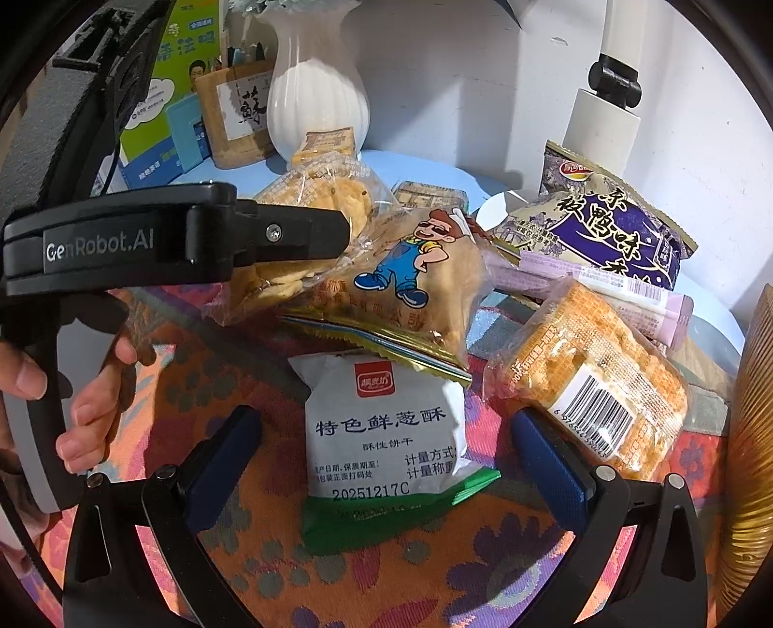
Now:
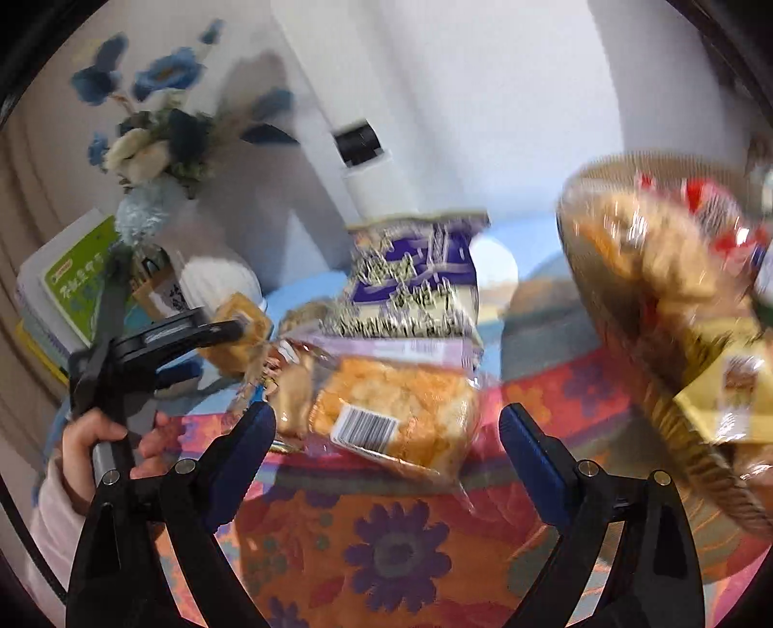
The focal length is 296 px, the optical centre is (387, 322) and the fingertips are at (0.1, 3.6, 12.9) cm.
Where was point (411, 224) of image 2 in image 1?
[644, 206]
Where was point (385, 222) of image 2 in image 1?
[614, 180]
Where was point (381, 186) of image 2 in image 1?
[617, 142]
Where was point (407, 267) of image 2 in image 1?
[632, 247]
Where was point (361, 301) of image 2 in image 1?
[567, 242]
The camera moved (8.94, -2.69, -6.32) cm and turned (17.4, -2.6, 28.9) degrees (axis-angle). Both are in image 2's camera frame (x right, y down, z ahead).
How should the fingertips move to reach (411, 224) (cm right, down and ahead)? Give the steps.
Match in image 1: (644, 206)
Lens distortion: too large to triangulate
Depth: about 19.3 cm
Right of the camera: about 1.7 cm
Down from the camera: about -6.6 cm
From the fingertips = (right, down, depth) - fingertips = (1.7, -6.6, 19.3) - (0.1, 3.6, 12.9) = (1.6, -10.2, 6.4) cm
Would closing now pinch that exact spot? no
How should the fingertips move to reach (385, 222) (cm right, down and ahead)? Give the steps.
Match in image 1: (614, 180)
Lens distortion: too large to triangulate
Depth: about 21.3 cm
Right of the camera: about -0.1 cm
Down from the camera: about -7.4 cm
From the fingertips = (right, down, depth) - fingertips = (-0.1, -7.4, 21.3) - (0.1, 3.6, 12.9) = (-0.2, -11.0, 8.4) cm
Would closing now pinch that exact spot? no
